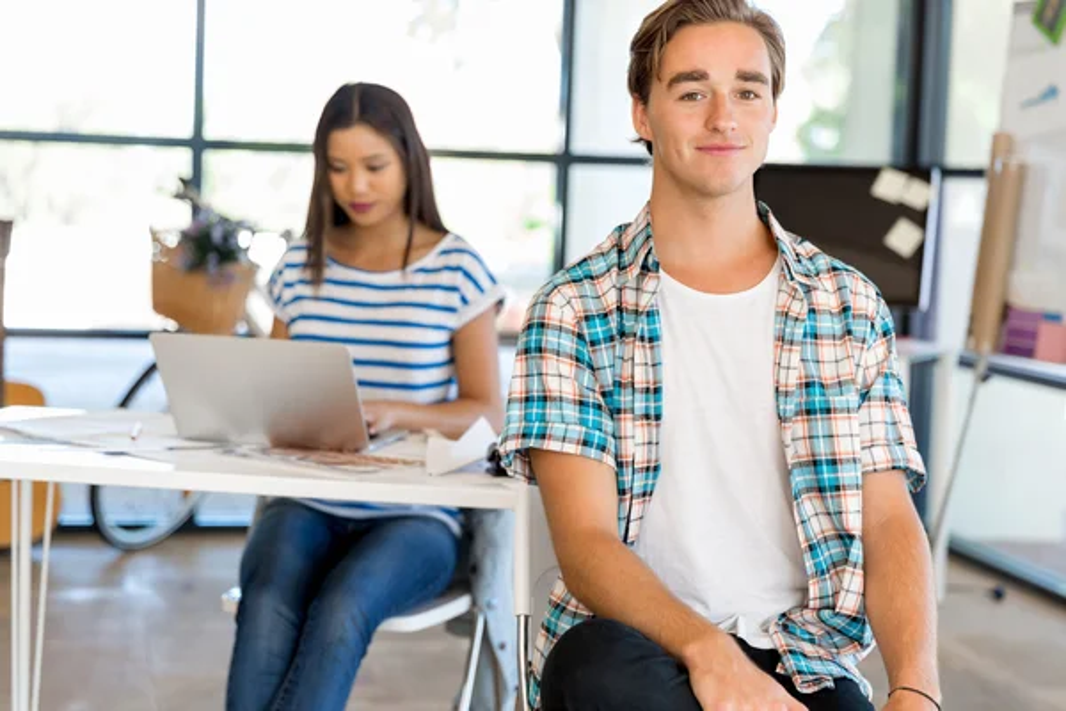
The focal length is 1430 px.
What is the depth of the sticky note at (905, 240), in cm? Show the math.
Opposite edges: (914, 222), (894, 253)
Real size ≈ 11.1 cm
Size in pixels = √((914 - 894)² + (253 - 222)²) = 37 px
Depth = focal length · real size / size in pixels = 1430 · 11.1 / 37 = 429.0 cm
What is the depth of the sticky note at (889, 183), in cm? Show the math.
Opposite edges: (894, 169), (882, 200)
Real size ≈ 10.2 cm
Size in pixels = √((894 - 882)² + (200 - 169)²) = 33 px
Depth = focal length · real size / size in pixels = 1430 · 10.2 / 33 = 442.0 cm
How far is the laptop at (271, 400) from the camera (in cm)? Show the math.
Opposite edges: (163, 384), (360, 397)
Real size ≈ 29.6 cm
Size in pixels = √((360 - 163)² + (397 - 384)²) = 197 px
Depth = focal length · real size / size in pixels = 1430 · 29.6 / 197 = 214.9 cm
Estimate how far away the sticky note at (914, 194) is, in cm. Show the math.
Opposite edges: (922, 179), (912, 208)
Real size ≈ 9.3 cm
Size in pixels = √((922 - 912)² + (208 - 179)²) = 31 px
Depth = focal length · real size / size in pixels = 1430 · 9.3 / 31 = 429.0 cm
